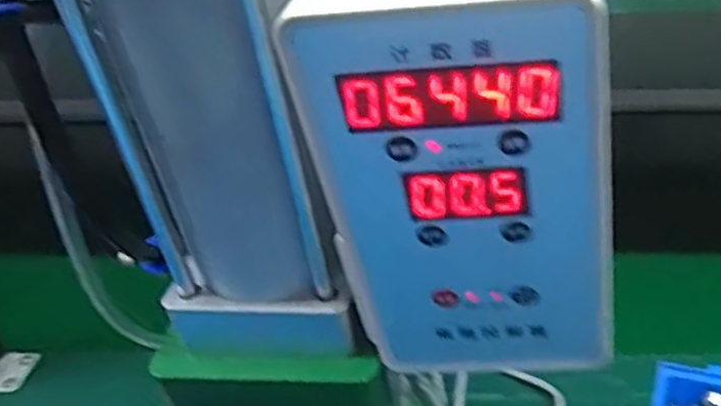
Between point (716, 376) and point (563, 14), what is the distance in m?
0.41

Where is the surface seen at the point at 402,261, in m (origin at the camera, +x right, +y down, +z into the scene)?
(0.015, 0.021, 0.260)

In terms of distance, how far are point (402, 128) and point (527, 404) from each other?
0.41 meters

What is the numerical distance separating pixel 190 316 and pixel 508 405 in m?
0.34

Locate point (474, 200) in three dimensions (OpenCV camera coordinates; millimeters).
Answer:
(37, -1, 236)

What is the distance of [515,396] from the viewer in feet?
1.89

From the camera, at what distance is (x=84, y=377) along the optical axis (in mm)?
693

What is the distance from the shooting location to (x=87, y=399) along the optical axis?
687mm

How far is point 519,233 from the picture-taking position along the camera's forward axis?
0.24 metres

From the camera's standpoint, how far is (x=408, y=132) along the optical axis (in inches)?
8.73

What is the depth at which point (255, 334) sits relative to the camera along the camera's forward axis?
30.8 centimetres

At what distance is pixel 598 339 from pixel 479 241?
0.07 metres

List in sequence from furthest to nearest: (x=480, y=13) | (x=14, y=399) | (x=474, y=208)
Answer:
(x=14, y=399) > (x=474, y=208) > (x=480, y=13)

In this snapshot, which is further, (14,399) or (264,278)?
(14,399)

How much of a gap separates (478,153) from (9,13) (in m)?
0.15

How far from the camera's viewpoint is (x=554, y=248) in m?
0.24

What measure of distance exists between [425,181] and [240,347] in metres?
0.12

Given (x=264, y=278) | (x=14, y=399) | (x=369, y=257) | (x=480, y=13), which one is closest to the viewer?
(x=480, y=13)

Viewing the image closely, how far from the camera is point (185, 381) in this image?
0.32m

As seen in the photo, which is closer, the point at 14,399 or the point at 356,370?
the point at 356,370

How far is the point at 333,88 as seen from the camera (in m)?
0.22

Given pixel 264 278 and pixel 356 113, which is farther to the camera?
pixel 264 278

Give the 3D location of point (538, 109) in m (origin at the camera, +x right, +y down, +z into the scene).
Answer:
(0.051, -0.027, 0.207)
